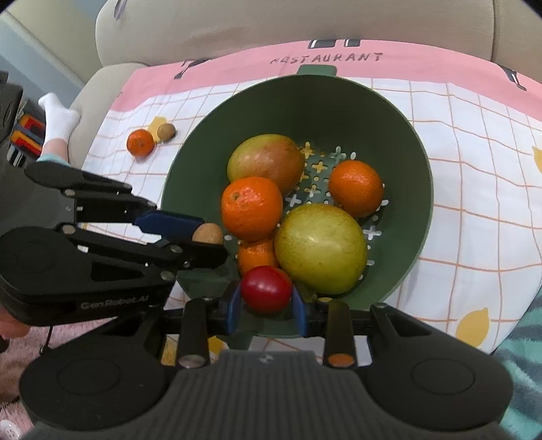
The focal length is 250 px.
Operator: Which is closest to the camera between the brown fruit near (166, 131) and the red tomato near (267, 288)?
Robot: Of the brown fruit near (166, 131) and the red tomato near (267, 288), nearest the camera position is the red tomato.
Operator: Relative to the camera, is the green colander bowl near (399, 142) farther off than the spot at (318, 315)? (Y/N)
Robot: Y
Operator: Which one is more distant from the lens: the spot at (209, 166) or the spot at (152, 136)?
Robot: In terms of distance to the camera, between the spot at (209, 166) and the spot at (152, 136) the larger belongs to the spot at (152, 136).
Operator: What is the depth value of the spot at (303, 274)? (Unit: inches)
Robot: The range from the camera to the spot at (303, 274) is 6.5 in.
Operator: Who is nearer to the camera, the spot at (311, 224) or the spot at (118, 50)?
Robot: Looking at the spot at (311, 224) and the spot at (118, 50), the camera sits closer to the spot at (311, 224).
